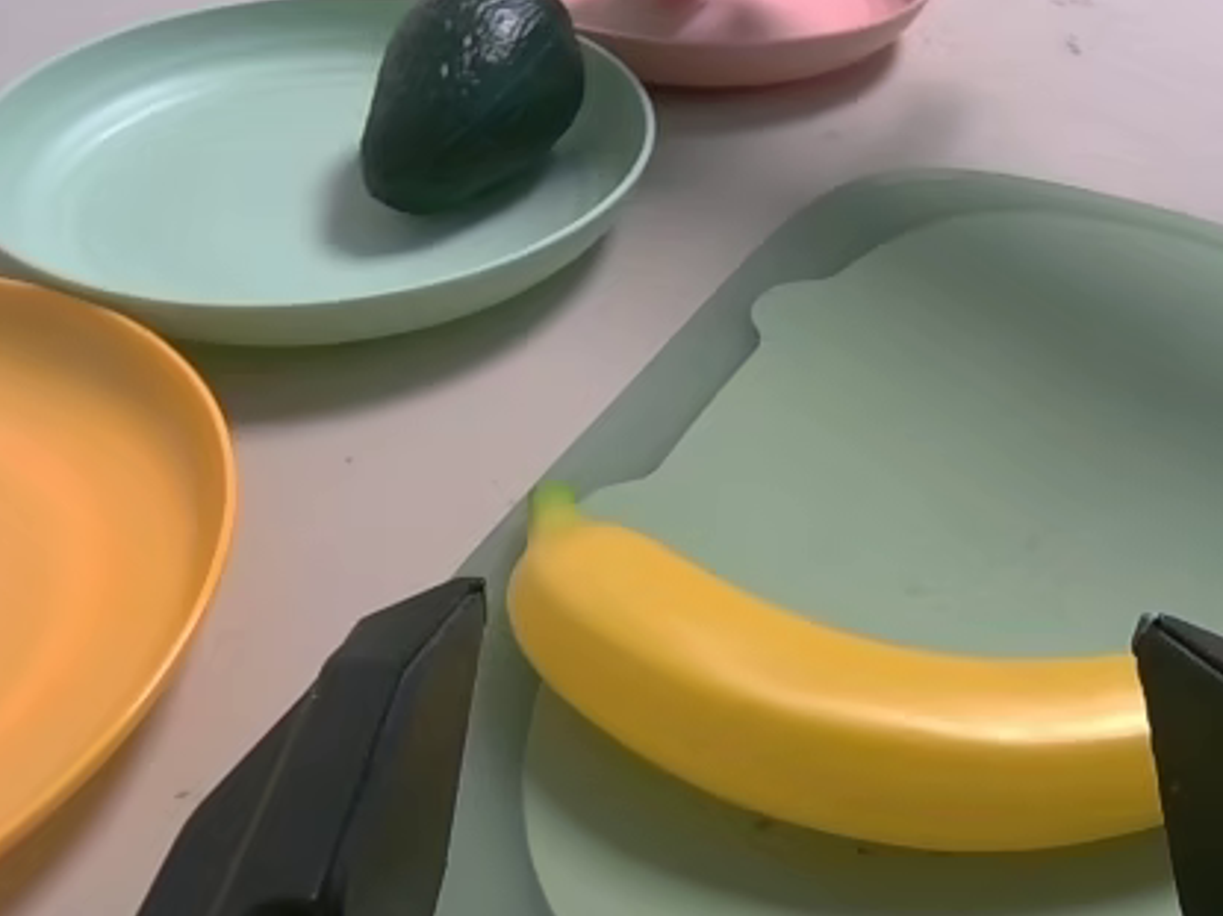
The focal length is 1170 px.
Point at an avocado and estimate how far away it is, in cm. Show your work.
Position in the image: (484, 66)
Opposite edges: (382, 70), (573, 119)
Size in pixels = √((573 − 382)² + (119 − 70)²) = 197 px
True size ≈ 5.6 cm
Distance from the camera = focal length × true size ÷ size in pixels = 1170 × 5.6 ÷ 197 = 33.3 cm
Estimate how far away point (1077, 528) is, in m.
0.26
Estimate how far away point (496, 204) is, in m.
0.35
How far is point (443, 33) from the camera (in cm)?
32.6
